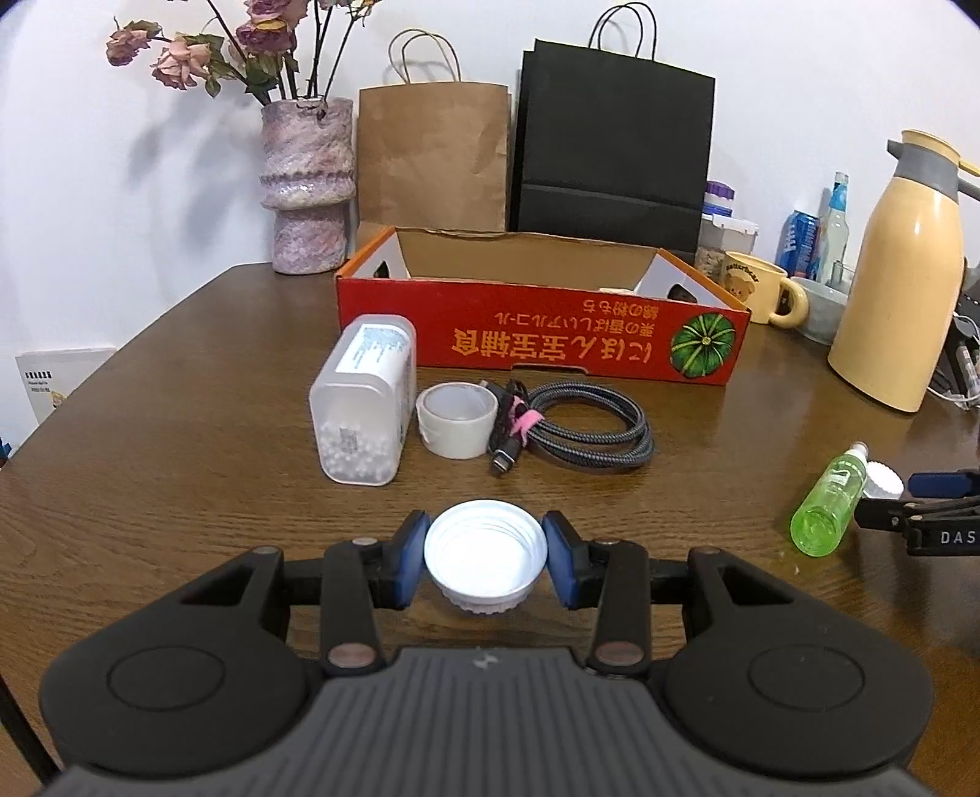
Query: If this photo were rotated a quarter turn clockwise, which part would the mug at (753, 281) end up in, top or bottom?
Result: Bottom
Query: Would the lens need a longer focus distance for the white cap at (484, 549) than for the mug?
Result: No
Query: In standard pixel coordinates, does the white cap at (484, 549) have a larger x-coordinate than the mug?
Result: No
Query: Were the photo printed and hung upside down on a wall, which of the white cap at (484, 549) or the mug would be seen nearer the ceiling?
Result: The white cap
